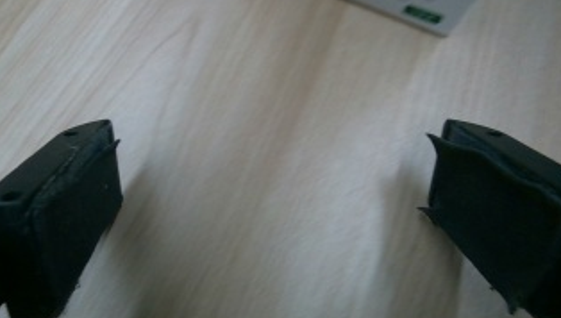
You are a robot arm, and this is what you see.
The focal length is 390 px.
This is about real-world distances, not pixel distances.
> Tell me how far it is between point 45,134 and point 284,102.
68 mm.
> Point 286,263 is how far from the camera?
98 mm.
> Can you estimate how far point 190,43 is from point 274,58?
26 mm.
> what is distance of point 190,43 to the camera
117 mm.
